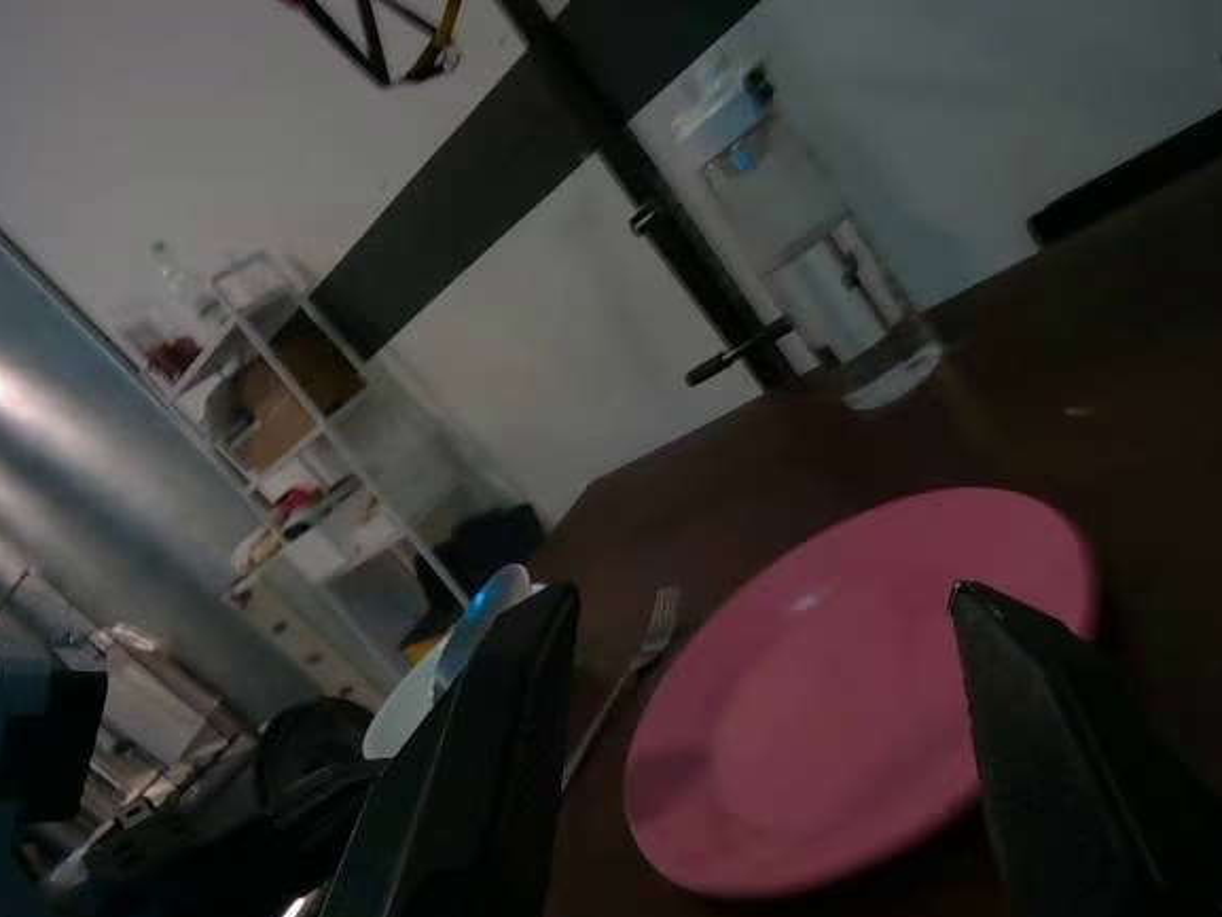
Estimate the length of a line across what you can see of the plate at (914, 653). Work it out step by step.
Actual size ~ 18.8 cm
Opposite edges: (640, 850), (1078, 537)
Apparent size = sqrt((1078 - 640)**2 + (850 - 537)**2) = 538 px
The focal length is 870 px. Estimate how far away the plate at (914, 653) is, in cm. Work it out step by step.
Distance = focal length * actual size / apparent size = 870 * 18.8 / 538 = 30.4 cm
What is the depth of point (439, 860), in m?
0.065
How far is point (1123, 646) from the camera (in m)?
0.261
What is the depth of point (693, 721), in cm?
37.3
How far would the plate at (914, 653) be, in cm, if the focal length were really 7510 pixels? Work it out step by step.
Distance = focal length * actual size / apparent size = 7510 * 18.8 / 538 = 262.4 cm
